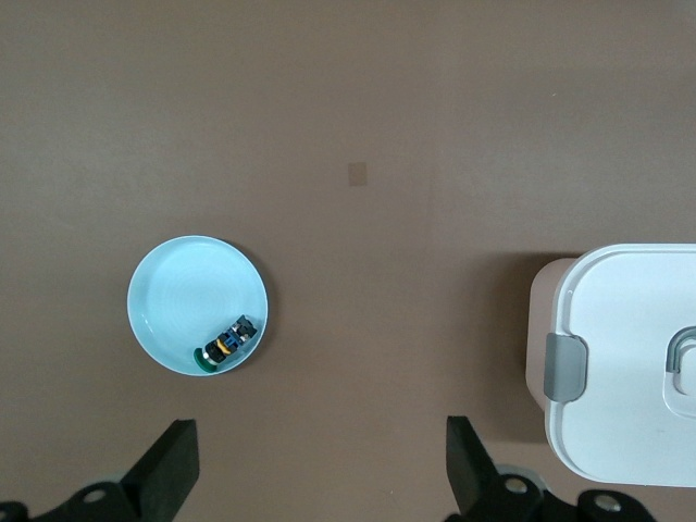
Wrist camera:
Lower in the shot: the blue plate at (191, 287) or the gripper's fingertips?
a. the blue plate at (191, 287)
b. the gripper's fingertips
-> b
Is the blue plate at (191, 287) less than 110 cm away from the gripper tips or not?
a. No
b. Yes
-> b
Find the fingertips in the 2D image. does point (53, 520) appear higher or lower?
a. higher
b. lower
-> b
